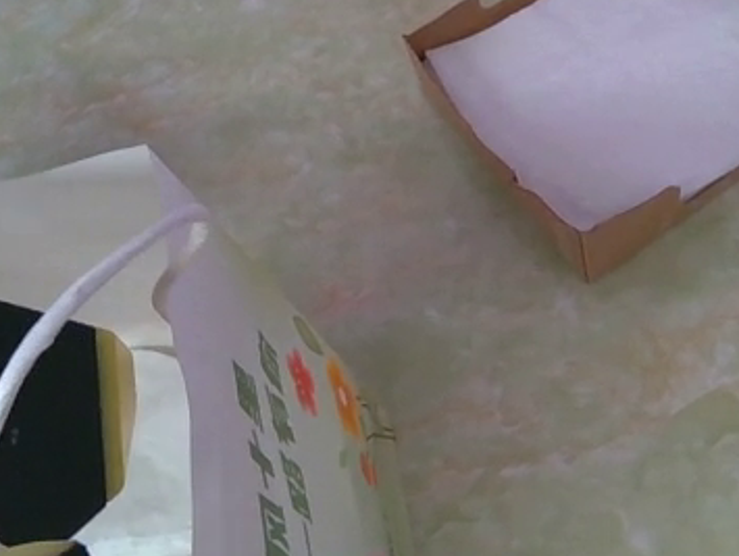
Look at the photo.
Query: How far away from the viewer does the spot at (286, 527) sit? I need it in millimetres. Use a full sentence.
Result: Measured from the camera, the spot at (286, 527) is 248 millimetres away.
Query: 200 millimetres: is the spot at (21, 275) farther than that from the camera? Yes or no?
Result: yes
Query: Is the spot at (498, 473) farther from the camera than the spot at (23, 436), or is it the other way around? Use a full sentence.
Result: Looking at the spot at (498, 473) and the spot at (23, 436), the one further back is the spot at (498, 473).
Query: The spot at (533, 113) farther than the spot at (23, 423) by? I need it in millimetres. Use a full sentence.
Result: The camera's distance to the spot at (533, 113) is greater than its distance to the spot at (23, 423) by 355 millimetres.
Query: please estimate depth for the spot at (652, 21)
I need it in millimetres. Use a full sentence.
Result: The spot at (652, 21) lies at roughly 513 millimetres from the camera.
